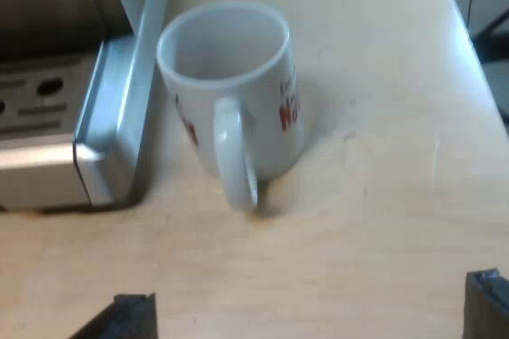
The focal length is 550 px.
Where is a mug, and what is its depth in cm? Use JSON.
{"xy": [239, 97], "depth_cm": 32.1}
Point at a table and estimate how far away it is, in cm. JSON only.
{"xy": [389, 234], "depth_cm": 35.0}
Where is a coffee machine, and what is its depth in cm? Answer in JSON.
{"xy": [53, 107], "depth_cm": 37.2}
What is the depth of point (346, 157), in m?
0.39
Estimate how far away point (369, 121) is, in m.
0.41
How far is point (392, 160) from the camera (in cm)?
38.7
